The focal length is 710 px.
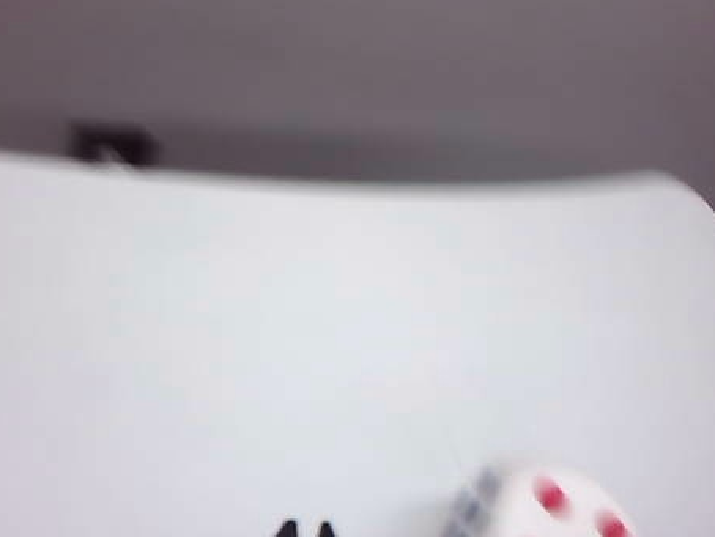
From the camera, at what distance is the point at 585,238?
60.2 cm

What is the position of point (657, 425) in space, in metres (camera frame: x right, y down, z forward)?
(0.209, 0.110, 0.496)

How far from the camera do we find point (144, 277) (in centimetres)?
43.3

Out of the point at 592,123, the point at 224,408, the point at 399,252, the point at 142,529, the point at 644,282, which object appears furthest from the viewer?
the point at 592,123

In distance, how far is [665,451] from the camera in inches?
19.08

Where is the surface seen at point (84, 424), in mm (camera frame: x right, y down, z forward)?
(-137, 78, 364)

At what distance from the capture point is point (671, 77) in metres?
1.004

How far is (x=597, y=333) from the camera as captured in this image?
536 millimetres

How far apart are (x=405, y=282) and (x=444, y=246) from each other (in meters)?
0.056

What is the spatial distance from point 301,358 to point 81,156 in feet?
1.921

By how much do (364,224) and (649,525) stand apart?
0.273m

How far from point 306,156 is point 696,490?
654mm

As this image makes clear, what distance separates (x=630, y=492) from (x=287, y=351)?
0.235 metres

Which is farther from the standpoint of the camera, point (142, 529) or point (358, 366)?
point (358, 366)

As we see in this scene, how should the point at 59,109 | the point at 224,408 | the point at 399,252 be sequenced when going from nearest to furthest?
the point at 224,408 < the point at 399,252 < the point at 59,109

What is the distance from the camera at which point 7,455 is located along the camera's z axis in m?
0.342

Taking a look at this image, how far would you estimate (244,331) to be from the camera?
43.1 centimetres

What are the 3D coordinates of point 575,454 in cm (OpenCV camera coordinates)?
(14.0, 11.9, 45.7)

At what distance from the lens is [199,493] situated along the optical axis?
362mm

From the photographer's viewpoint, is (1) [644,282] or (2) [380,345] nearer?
(2) [380,345]

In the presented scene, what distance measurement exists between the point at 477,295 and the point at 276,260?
15.0cm

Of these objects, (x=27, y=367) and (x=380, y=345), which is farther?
(x=380, y=345)

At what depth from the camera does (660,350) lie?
546 millimetres
